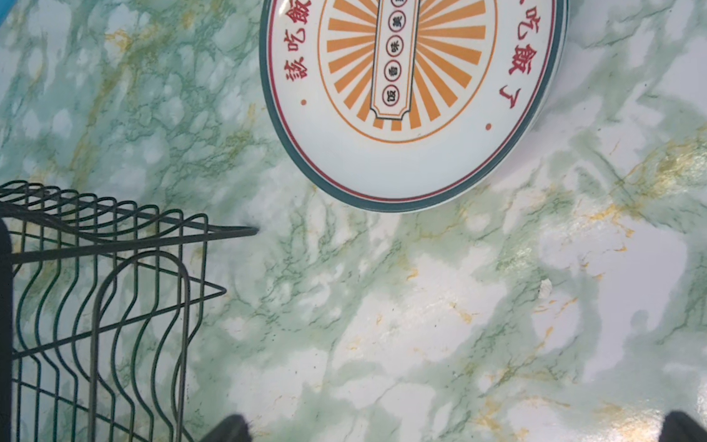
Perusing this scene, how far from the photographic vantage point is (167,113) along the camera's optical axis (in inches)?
15.51

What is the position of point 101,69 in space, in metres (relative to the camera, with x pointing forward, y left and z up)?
(0.444, 0.221, 0.133)

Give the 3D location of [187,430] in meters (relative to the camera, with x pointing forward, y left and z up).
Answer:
(0.398, 0.129, -0.161)

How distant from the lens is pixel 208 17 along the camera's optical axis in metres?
0.36

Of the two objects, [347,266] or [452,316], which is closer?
[452,316]

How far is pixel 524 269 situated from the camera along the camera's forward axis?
22.1 cm

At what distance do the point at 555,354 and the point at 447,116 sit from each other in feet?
0.44

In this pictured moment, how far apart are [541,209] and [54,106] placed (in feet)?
1.60

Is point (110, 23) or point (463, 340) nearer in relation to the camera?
point (463, 340)

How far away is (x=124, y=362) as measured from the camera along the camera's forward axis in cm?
44.4

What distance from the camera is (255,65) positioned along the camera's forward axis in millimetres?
333

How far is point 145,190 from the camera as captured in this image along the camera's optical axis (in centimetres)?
41.5

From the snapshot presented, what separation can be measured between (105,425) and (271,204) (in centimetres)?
28.4

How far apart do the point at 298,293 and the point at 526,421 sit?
173mm

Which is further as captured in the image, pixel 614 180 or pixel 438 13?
pixel 438 13

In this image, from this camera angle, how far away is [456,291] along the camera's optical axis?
0.25m

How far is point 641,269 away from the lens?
7.33 inches

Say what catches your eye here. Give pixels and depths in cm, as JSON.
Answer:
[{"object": "white plate", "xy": [412, 27], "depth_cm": 22.1}]
